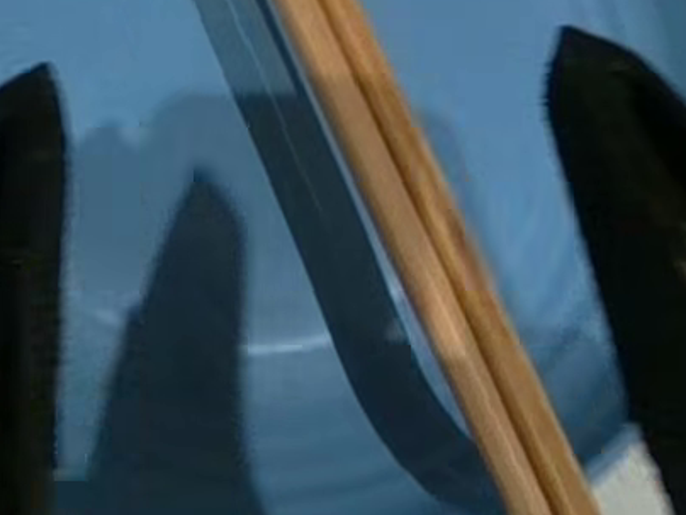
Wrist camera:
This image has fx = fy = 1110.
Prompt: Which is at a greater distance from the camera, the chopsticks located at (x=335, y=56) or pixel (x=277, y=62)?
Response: Pixel (x=277, y=62) is deeper.

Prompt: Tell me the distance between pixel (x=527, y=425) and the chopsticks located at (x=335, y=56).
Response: ~6.9 cm

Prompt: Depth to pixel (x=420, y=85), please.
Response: Close to 22.9 cm.

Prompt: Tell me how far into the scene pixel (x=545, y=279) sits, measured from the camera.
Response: I'd say 22.1 cm.

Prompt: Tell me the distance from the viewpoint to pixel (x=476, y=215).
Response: I'd estimate 22.3 cm.

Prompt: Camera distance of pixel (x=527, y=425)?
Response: Approximately 18.2 cm.

